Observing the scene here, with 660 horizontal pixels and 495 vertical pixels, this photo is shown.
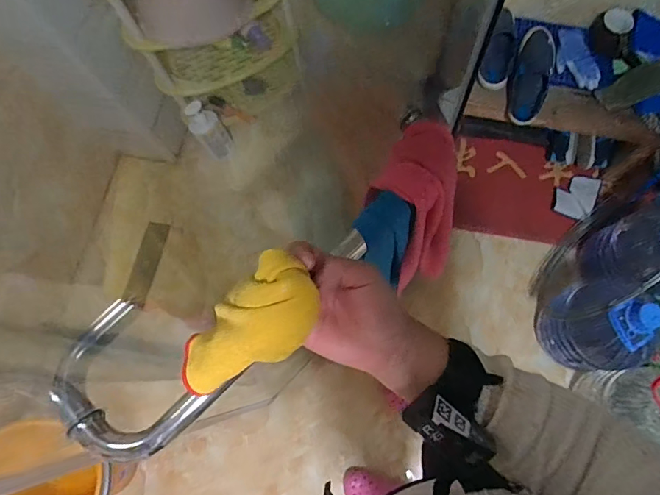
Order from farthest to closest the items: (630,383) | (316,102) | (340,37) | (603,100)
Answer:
(316,102)
(340,37)
(603,100)
(630,383)

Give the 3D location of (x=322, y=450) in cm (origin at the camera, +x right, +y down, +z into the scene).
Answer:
(-1.8, 61.0, 134.0)

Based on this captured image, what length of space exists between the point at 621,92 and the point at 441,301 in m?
0.809

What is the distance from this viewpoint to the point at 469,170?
1574 millimetres

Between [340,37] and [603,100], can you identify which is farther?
[340,37]

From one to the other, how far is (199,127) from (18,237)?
57.6 centimetres

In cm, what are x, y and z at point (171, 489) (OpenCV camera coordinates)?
(-45.1, 69.9, 133.4)

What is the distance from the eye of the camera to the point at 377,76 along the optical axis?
1459mm

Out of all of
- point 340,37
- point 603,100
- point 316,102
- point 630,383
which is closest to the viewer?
point 630,383

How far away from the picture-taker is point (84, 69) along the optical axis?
3.998ft

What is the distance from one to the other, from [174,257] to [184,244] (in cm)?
5.5

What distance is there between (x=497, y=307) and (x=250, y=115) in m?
1.090

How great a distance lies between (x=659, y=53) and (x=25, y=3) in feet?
5.038

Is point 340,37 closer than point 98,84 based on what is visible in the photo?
No

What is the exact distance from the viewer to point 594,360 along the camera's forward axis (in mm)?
1094

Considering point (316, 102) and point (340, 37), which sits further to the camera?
point (316, 102)

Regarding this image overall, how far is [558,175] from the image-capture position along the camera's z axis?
1516mm

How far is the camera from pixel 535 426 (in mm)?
329

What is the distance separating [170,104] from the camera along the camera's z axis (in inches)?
58.48

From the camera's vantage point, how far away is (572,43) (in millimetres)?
1187

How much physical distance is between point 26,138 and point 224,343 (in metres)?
1.200

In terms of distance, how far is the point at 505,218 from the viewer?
1630mm

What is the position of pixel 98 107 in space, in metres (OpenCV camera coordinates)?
(-0.653, -0.399, 1.329)
